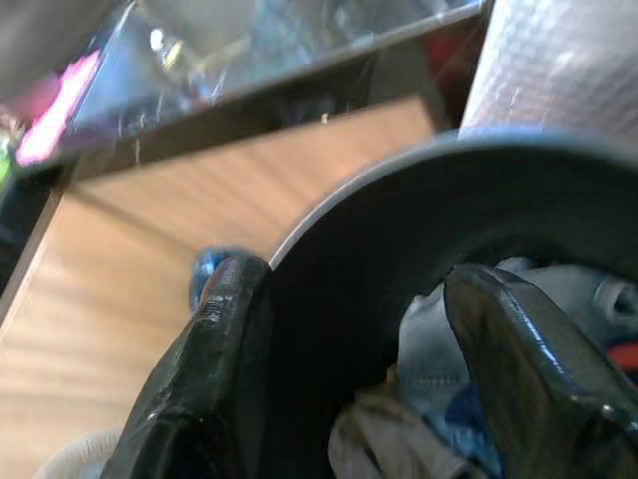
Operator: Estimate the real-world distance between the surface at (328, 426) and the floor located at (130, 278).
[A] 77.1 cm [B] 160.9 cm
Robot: [A] 77.1 cm
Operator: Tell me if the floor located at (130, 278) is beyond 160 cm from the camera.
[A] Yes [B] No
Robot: [B] No
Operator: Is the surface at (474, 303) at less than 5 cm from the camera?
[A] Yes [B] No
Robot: [B] No
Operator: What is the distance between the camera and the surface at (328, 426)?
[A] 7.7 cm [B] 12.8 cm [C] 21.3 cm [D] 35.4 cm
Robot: [D] 35.4 cm
